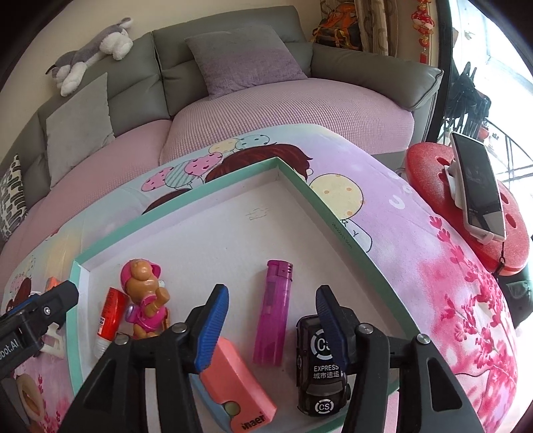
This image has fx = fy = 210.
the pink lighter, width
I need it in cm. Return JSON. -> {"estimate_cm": 1.9}
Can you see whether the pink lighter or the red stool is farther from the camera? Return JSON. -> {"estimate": "red stool"}
